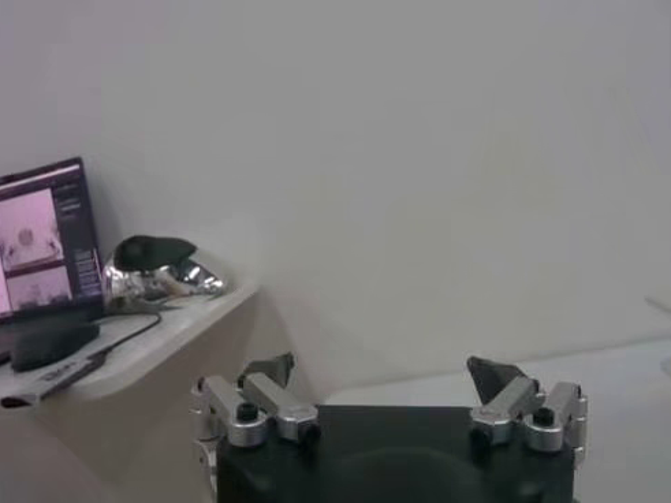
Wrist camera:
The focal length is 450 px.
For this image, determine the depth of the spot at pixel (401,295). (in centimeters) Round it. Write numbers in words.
Seventy centimetres
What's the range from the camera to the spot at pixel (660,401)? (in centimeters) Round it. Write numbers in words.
Forty-nine centimetres
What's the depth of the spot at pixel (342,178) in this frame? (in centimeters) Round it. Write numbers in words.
Sixty-eight centimetres
